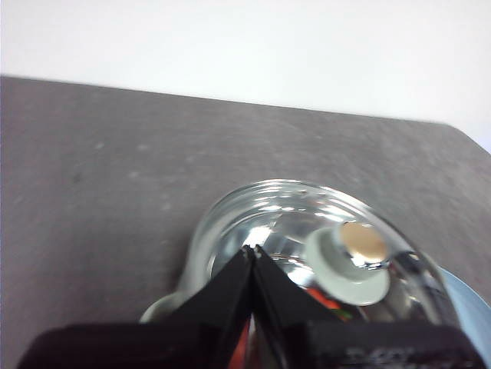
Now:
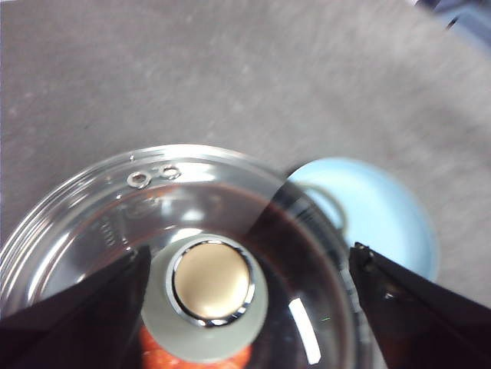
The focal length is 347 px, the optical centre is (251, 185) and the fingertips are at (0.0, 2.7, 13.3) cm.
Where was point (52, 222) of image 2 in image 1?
[238, 203]
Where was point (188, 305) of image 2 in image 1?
[349, 249]
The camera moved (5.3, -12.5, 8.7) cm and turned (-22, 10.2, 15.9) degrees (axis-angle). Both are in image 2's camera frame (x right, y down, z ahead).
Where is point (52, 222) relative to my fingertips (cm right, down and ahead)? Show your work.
Match in image 1: (238, 203)
Lens distortion: small
With the camera's turn undone = (238, 203) rotated by (22, -10.2, -15.9) degrees = (159, 78)
Shift in y = 78 - 222 = -144 px
Pixels from centre = 78 - 185 = -107 px
Depth = (focal length · move down - pixels from centre · move ahead) / shift = (347 · (-12.5) - (-107) · 8.7) / (-144) = (-4337.5 - (-930.9)) / (-144) = -3406.6 / (-144) = 23.7 cm
Right of the camera ≈ -13.4 cm
Down from the camera ≈ 2.5 cm
From the fingertips = (right, down, depth) - fingertips = (-13.4, 2.5, 23.7) - (0.0, 2.7, 13.3) = (-13.4, -0.2, 10.4) cm
Would the fingertips close on that exact spot? no
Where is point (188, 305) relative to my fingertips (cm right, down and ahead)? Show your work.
Match in image 1: (349, 249)
Lens distortion: small
With the camera's turn undone = (349, 249) rotated by (22, -10.2, -15.9) degrees = (281, 95)
Shift in y = 95 - 305 = -210 px
Pixels from centre = 95 - 185 = -90 px
Depth = (focal length · move down - pixels from centre · move ahead) / shift = (347 · (-12.5) - (-90) · 8.7) / (-210) = (-4337.5 - (-783)) / (-210) = -3554.5 / (-210) = 16.9 cm
Right of the camera = (x - centre x) · depth / focal length = (188 - 251) · 16.9 / 347 = -3.1 cm
Down from the camera = (y - centre y) · depth / focal length = (305 - 185) · 16.9 / 347 = 5.8 cm
From the fingertips = (right, down, depth) - fingertips = (-3.1, 5.8, 16.9) - (0.0, 2.7, 13.3) = (-3.1, 3.1, 3.6) cm
Would the fingertips close on that exact spot? no
